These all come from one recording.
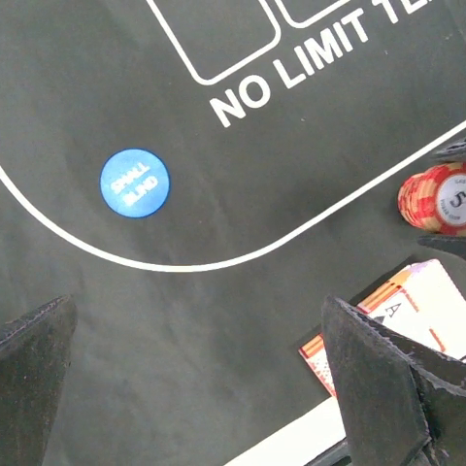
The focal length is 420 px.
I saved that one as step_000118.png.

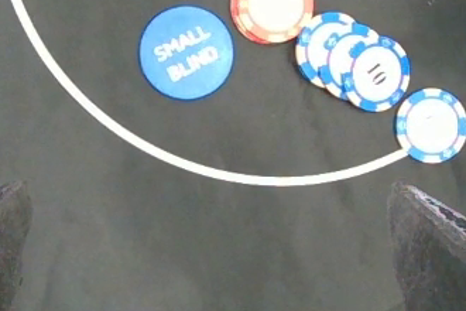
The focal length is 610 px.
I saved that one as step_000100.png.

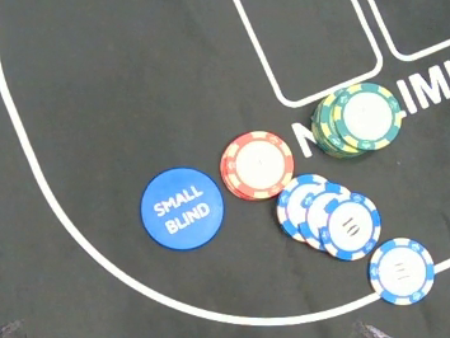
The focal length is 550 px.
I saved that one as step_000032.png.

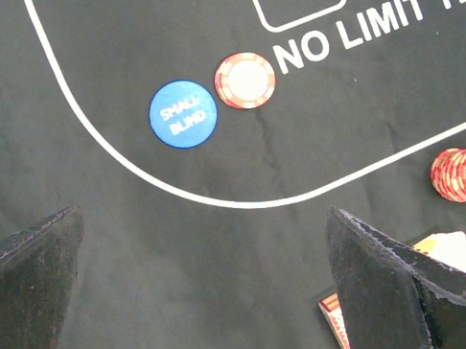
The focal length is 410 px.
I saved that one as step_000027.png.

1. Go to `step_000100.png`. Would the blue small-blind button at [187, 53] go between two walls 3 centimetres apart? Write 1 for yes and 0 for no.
0
